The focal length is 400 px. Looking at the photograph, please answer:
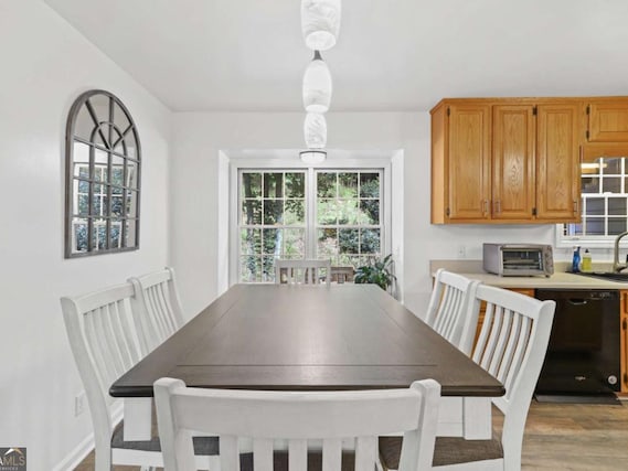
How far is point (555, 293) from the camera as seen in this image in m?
2.91

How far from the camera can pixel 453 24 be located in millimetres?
2091

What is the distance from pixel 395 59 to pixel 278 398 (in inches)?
94.2

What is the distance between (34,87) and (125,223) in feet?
3.45

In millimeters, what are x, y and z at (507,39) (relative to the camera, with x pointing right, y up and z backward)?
(1093, 1113, -2264)

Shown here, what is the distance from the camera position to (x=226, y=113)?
3.63 m

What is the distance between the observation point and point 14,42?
5.55ft

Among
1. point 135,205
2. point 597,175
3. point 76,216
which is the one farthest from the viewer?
point 597,175

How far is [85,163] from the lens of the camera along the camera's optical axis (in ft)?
7.19

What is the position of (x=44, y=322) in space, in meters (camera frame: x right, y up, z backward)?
(-1.28, -0.41, -1.87)

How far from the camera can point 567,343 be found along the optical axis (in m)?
2.88

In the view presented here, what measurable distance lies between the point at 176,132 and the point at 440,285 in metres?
2.74

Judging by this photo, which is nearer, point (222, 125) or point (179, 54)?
point (179, 54)

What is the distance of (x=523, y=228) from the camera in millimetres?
3571

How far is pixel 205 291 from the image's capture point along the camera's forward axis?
3658 millimetres

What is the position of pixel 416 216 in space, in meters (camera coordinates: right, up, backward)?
(0.93, 0.17, -3.60)

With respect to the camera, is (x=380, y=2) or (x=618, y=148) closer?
(x=380, y=2)

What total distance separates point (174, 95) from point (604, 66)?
3.10 metres

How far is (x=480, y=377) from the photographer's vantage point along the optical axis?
1.03 meters

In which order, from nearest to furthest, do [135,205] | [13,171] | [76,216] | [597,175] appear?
1. [13,171]
2. [76,216]
3. [135,205]
4. [597,175]

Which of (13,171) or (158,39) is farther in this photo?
(158,39)

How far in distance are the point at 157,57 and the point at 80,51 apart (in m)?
0.44

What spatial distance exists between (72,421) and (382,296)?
5.98 ft
